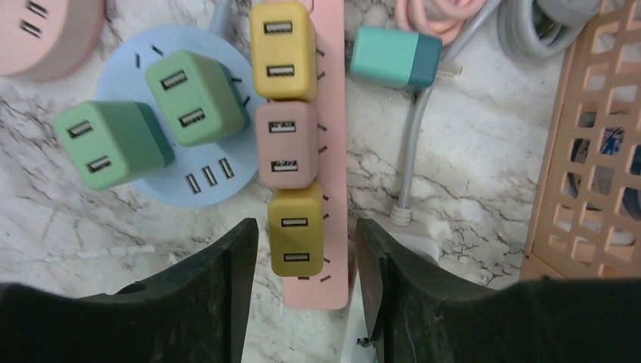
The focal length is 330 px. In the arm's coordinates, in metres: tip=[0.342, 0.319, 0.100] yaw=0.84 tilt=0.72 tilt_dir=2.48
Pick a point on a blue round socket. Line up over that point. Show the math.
Blue round socket: pixel (223, 160)
Where the gripper would land: (309, 219)
Offset right in the picture ~ -0.056 m
Offset up in the picture ~ 0.024 m
Picture right, in the arm's axes = (cos(yaw), sin(yaw)) = (cos(0.84), sin(0.84)) = (0.667, 0.745)
Picture up, in the arm's axes = (-sin(yaw), cos(yaw)) = (-0.745, 0.667)
Move = offset right * picture right + offset up * picture up = -0.056 * (0.667, 0.745) + 0.024 * (-0.745, 0.667) = (-0.055, -0.026) m
Target = tip + move = (0.342, 0.319) + (-0.055, -0.026) = (0.287, 0.293) m
Distance to move = sqrt((-0.055)**2 + (-0.026)**2) = 0.061 m
Lined up to begin with (within 0.02 m)? 0.061 >= 0.02, so no
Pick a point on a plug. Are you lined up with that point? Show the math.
Plug: pixel (187, 77)
Where the gripper would land: (309, 219)
Offset right in the picture ~ -0.053 m
Offset up in the picture ~ 0.065 m
Picture right, in the arm's axes = (cos(yaw), sin(yaw)) = (cos(0.84), sin(0.84)) = (0.667, 0.745)
Picture up, in the arm's axes = (-sin(yaw), cos(yaw)) = (-0.745, 0.667)
Move = offset right * picture right + offset up * picture up = -0.053 * (0.667, 0.745) + 0.065 * (-0.745, 0.667) = (-0.084, 0.004) m
Target = tip + move = (0.342, 0.319) + (-0.084, 0.004) = (0.258, 0.323) m
Distance to move = sqrt((-0.084)**2 + 0.004**2) = 0.084 m
Lined up (within 0.02 m)? 0.084 >= 0.02, so no
